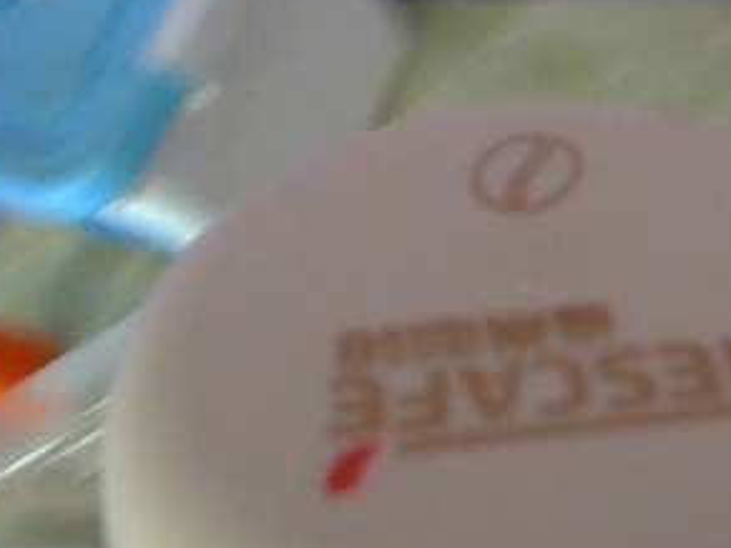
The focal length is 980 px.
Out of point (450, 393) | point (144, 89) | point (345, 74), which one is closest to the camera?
point (450, 393)

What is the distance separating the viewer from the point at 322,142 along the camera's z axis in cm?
57.4

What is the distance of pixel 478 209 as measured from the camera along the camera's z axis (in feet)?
0.219

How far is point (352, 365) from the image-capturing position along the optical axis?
0.060 metres

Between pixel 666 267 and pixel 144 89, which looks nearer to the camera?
pixel 666 267

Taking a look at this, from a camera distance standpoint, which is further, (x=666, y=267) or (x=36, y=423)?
(x=36, y=423)

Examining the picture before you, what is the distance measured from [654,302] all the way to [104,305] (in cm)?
65.2

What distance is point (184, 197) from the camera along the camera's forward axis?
50.0cm

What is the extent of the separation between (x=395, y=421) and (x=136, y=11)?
462 mm

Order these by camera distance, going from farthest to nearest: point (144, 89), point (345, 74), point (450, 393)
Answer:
point (345, 74)
point (144, 89)
point (450, 393)

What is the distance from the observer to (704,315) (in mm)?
58

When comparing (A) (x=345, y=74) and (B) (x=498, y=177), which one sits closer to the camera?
(B) (x=498, y=177)

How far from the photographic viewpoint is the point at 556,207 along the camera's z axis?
0.066 meters

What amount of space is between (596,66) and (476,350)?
524 mm

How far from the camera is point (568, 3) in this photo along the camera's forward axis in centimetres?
58.2

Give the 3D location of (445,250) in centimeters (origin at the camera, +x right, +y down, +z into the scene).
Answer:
(0.5, -0.2, 6.5)

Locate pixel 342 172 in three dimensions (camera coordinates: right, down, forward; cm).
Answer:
(-0.2, -0.7, 7.3)

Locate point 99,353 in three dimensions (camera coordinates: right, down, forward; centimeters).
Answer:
(-14.9, 4.4, 59.4)

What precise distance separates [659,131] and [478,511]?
0.107 ft

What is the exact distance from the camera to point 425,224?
67 mm

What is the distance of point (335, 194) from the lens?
0.233 feet
